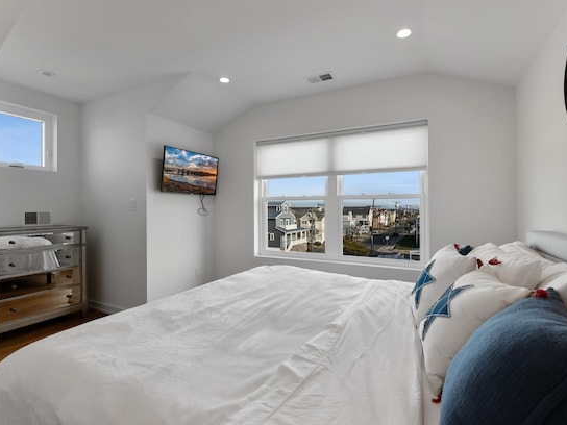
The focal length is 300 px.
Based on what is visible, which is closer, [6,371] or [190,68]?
[6,371]

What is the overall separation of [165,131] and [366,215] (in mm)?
2492

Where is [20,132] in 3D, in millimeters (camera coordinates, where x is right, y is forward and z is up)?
(-2914, 3249, 882)

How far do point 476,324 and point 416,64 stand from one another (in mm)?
2572

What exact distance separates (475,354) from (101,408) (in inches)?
38.4

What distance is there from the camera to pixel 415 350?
1150 millimetres

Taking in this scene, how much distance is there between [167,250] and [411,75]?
3216 mm

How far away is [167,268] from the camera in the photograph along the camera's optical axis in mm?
3454

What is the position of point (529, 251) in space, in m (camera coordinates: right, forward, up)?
(1.27, 1.56, -0.20)

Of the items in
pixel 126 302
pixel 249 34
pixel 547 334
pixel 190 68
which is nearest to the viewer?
pixel 547 334

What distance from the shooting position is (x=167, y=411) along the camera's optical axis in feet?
2.53

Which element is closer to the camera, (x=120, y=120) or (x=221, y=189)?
(x=120, y=120)

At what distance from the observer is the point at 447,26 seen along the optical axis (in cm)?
209

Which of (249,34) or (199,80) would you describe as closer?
(249,34)

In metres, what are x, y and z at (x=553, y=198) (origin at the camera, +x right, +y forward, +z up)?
(1.66, 1.87, 0.09)

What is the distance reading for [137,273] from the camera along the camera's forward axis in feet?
10.8

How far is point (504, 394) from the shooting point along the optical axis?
1.88 ft

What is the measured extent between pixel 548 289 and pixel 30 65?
394cm

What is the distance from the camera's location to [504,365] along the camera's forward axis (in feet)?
1.95

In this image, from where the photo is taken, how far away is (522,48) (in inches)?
82.0

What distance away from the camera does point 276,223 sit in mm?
3930

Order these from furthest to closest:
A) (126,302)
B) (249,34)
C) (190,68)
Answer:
(126,302) > (190,68) > (249,34)

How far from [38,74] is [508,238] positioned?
4.69m
